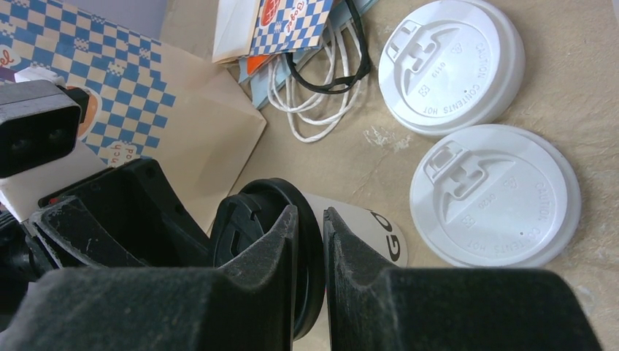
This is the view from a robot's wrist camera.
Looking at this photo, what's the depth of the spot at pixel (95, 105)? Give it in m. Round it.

0.27 m

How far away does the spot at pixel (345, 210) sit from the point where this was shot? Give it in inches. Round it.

8 in

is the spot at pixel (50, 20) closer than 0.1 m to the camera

no

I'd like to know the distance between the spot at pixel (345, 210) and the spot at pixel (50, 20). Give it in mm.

277 mm

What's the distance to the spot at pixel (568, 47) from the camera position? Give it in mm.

175 mm

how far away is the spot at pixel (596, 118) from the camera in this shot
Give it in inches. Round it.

6 in

